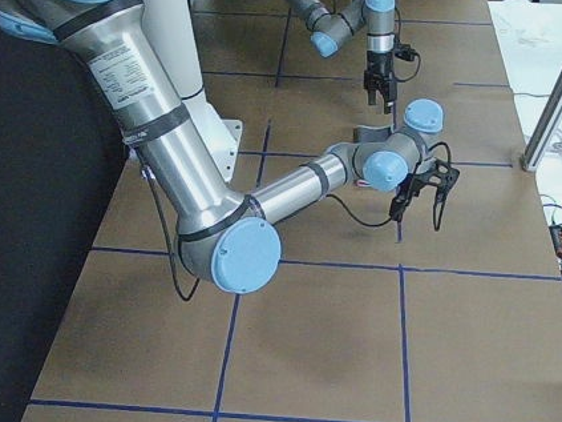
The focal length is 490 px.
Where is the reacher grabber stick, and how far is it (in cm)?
(560, 141), 164.9 cm
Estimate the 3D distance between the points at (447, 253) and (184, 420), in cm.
75.5
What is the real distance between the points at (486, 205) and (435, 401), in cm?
60.9
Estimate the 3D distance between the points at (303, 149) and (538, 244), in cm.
71.8
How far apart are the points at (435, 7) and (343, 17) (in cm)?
80.2
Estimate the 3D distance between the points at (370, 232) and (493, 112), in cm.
68.0
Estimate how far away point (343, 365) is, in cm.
108.6
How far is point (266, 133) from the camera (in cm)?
153.1
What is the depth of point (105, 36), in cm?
57.7
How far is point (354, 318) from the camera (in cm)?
115.3
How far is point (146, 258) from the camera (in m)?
1.252
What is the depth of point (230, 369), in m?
1.082
